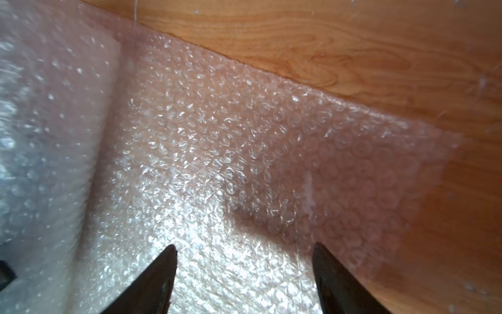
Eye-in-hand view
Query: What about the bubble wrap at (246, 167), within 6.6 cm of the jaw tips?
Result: yes
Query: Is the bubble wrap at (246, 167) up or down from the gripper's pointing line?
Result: up
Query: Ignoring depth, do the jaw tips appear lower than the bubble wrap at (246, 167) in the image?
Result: yes
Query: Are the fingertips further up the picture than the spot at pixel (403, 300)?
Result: yes
